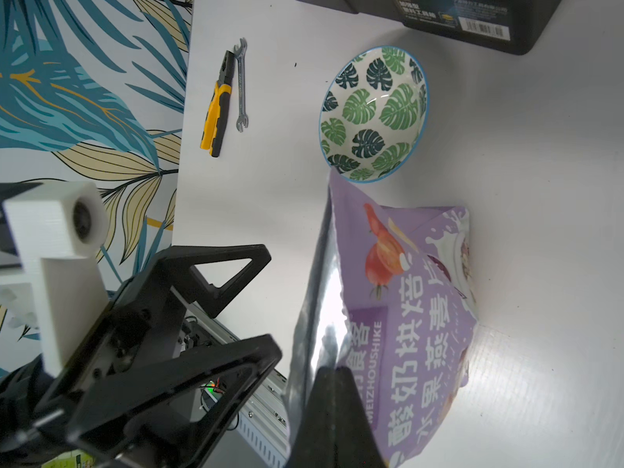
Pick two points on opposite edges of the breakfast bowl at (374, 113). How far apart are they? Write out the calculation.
Real span ~ 11.2 cm
Opposite edges: (328, 90), (421, 136)
Span in pixels = sqrt((421 - 328)**2 + (136 - 90)**2) = 104 px
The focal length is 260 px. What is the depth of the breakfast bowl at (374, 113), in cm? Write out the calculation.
Depth = focal length * real span / span in pixels = 260 * 11.2 / 104 = 28.0 cm
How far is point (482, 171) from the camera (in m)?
0.251
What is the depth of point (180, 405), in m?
0.153
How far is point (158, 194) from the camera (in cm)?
66.4
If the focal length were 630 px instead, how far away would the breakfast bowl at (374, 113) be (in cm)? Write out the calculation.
Depth = focal length * real span / span in pixels = 630 * 11.2 / 104 = 67.8 cm
